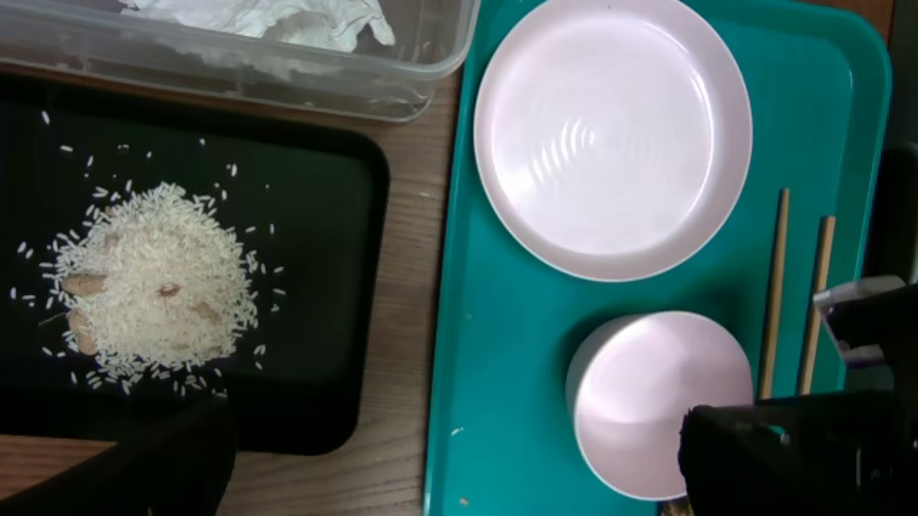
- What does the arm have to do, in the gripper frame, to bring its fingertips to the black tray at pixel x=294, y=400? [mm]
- Using the gripper's own axes, the move from the fingertips to the black tray at pixel x=294, y=400 is 106 millimeters to the left, 140 millimeters down and 156 millimeters forward.
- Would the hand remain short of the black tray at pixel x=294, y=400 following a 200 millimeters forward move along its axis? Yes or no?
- no
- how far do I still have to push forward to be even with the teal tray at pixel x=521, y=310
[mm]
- The forward distance from the fingertips along the gripper's pointing direction to the teal tray at pixel x=521, y=310 is 197 millimeters.
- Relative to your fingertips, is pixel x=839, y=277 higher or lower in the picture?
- In the picture, pixel x=839, y=277 appears higher than the fingertips.
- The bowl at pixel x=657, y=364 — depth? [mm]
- Measured from the camera, the bowl at pixel x=657, y=364 is 328 millimeters away.
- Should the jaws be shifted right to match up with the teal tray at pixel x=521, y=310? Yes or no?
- yes
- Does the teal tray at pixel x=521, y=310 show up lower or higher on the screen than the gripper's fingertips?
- In the image, the teal tray at pixel x=521, y=310 appears higher than the gripper's fingertips.
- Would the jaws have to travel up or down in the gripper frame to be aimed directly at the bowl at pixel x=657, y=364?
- In the tool frame, pointing straight at the bowl at pixel x=657, y=364 requires the gripper to move down.
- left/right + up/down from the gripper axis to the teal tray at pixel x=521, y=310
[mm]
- In the gripper frame, pointing the fingers straight at the teal tray at pixel x=521, y=310 calls for a shift of 41 millimeters to the right and 97 millimeters down.
